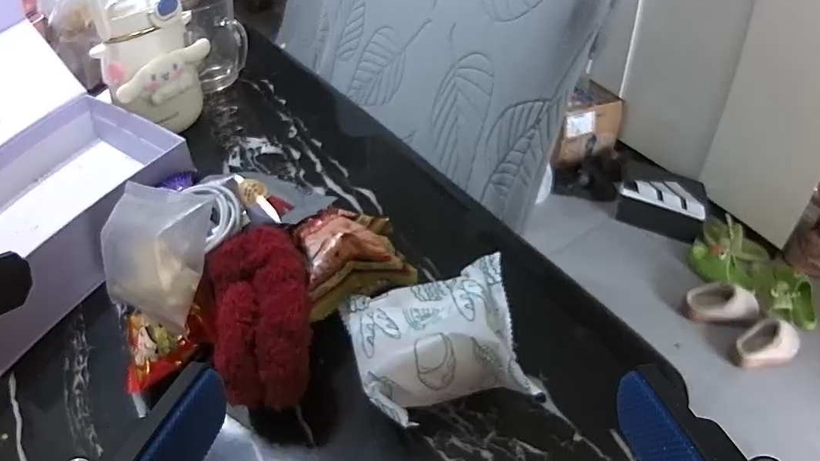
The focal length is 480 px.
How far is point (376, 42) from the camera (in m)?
0.558
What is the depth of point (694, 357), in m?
1.060
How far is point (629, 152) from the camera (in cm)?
164.9
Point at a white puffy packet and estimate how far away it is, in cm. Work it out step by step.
Position in the image: (434, 342)
Opposite edges: (359, 373), (511, 327)
Size in pixels = √((511 − 359)² + (373 − 327)²) = 159 px
Actual size ≈ 7.3 cm
Depth = focal length × actual size / size in pixels = 480 × 7.3 / 159 = 22.0 cm
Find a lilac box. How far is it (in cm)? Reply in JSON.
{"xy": [21, 163], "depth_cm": 36.0}
